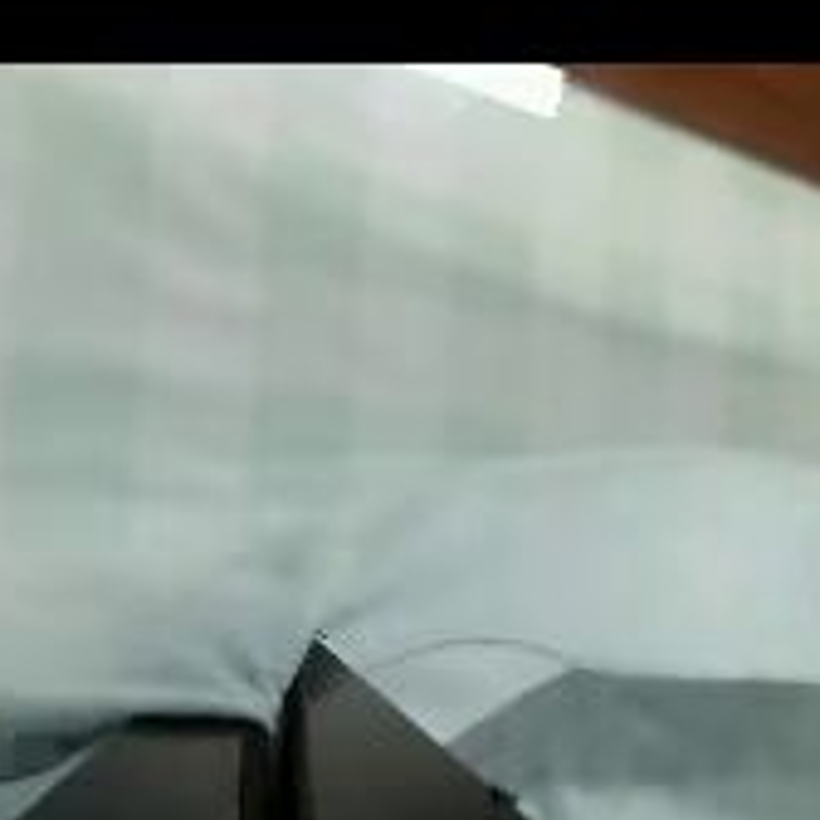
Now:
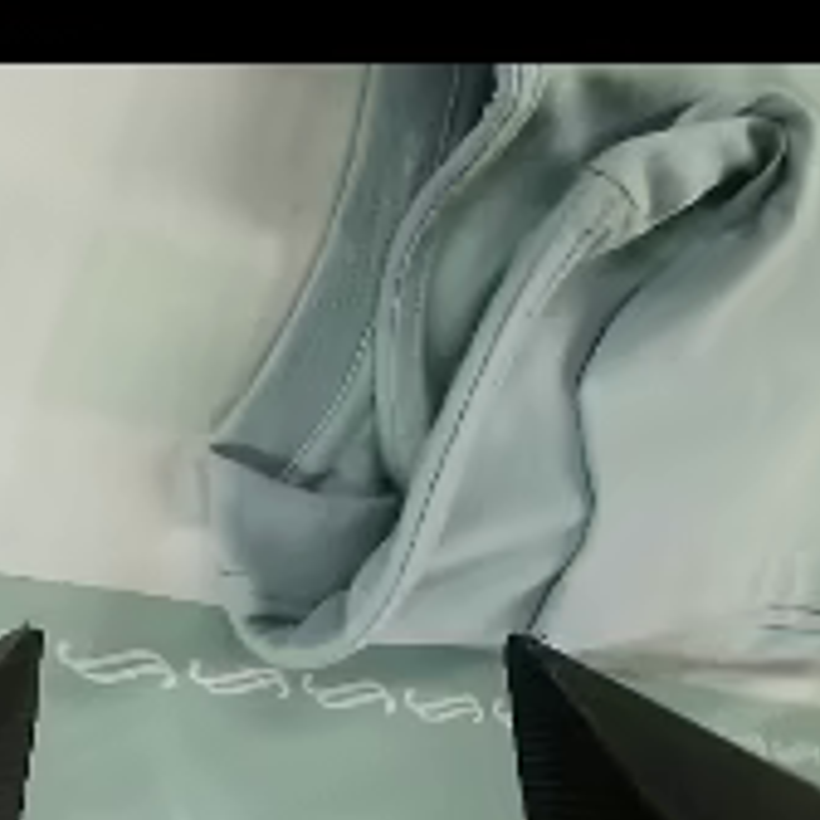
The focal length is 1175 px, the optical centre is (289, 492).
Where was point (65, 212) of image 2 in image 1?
out of view
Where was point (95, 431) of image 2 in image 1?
out of view
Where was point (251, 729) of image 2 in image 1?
out of view
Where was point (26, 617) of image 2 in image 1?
out of view
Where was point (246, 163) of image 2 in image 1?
out of view
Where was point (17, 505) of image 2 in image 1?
out of view
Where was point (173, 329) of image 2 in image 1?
out of view
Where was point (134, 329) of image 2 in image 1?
out of view
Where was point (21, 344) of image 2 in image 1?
out of view
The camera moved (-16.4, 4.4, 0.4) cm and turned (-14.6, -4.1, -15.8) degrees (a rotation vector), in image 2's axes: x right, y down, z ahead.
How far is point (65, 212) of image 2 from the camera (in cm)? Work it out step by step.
Match in image 1: out of view, so can't triangulate
Estimated depth ≈ 24.1 cm
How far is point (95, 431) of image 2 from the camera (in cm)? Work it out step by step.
Match in image 1: out of view, so can't triangulate
Estimated depth ≈ 26.0 cm
